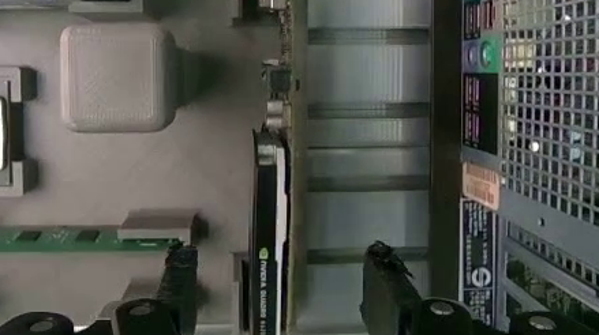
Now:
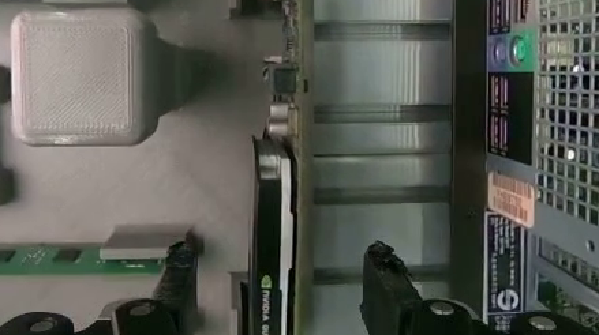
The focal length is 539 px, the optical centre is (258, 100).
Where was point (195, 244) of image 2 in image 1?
[200, 227]
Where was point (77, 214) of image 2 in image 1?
[95, 200]
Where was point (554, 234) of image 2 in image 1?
[520, 218]
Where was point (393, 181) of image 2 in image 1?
[379, 171]
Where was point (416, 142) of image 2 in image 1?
[399, 136]
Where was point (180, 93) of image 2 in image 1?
[188, 91]
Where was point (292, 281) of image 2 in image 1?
[286, 255]
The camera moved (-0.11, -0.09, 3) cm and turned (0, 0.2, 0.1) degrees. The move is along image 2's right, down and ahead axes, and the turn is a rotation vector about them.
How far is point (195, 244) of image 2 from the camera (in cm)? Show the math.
Match in image 1: (200, 227)
Lens distortion: small
With the camera's turn undone = (200, 227) rotated by (0, -0.2, -0.1) degrees = (198, 227)
Shift in y = 227 - 244 = -17 px
Pixels from centre = 227 - 100 = 127 px
Depth = (focal length · move down - pixels from centre · move ahead) / shift = (539 · (-0.09) - 127 · 3) / (-17) = (-48.51 - 381) / (-17) = -429.51 / (-17) = 25.3 cm
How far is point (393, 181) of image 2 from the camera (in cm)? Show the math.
Match in image 1: (379, 171)
Lens distortion: small
With the camera's turn undone = (379, 171) rotated by (0, -0.2, -0.1) degrees = (377, 171)
Shift in x = 377 - 393 = -16 px
Pixels from centre = 377 - 258 = 119 px
Depth = (focal length · move right - pixels from centre · move ahead) / shift = (539 · (-0.11) - 119 · 3) / (-16) = (-59.29 - 357) / (-16) = -416.29 / (-16) = 26.0 cm
